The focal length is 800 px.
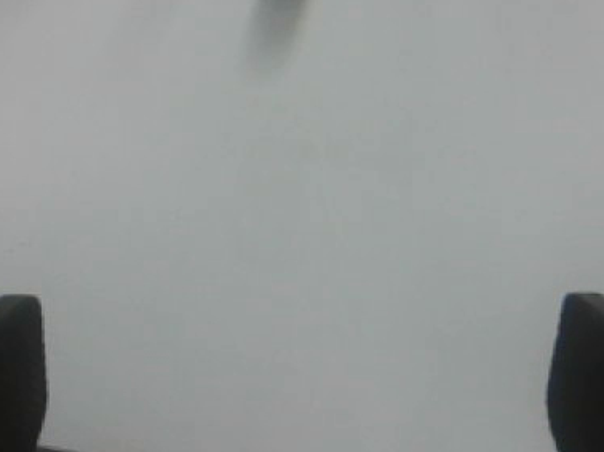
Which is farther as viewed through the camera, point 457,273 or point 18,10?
point 18,10

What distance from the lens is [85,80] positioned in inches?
18.44

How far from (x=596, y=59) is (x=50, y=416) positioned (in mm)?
351

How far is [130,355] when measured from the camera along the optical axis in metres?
0.372

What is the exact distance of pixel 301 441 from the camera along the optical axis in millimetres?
349

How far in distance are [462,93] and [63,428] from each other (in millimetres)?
272

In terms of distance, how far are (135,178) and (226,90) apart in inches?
3.05

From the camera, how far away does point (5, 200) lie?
42.2cm

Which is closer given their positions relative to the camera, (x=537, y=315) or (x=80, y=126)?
(x=537, y=315)

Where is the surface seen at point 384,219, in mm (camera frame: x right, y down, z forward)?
(42, -3, 408)

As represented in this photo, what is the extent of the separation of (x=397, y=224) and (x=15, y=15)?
284mm

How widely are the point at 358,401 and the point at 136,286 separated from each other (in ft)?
0.392

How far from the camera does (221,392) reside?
36.2 cm

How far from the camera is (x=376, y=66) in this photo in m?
0.468

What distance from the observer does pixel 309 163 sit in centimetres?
42.9

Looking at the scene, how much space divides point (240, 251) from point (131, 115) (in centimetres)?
11.3

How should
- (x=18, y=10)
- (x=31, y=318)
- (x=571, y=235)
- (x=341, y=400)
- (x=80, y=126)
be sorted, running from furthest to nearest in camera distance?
(x=18, y=10), (x=80, y=126), (x=571, y=235), (x=341, y=400), (x=31, y=318)

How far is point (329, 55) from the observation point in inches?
18.67

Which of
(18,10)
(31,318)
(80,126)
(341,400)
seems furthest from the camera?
(18,10)

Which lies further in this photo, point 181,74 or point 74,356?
point 181,74

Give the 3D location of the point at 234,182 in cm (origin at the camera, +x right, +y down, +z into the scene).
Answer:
(-3.6, -2.3, 42.3)

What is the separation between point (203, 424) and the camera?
354 millimetres

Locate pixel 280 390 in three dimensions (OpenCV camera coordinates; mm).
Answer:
(-10, 72, 362)
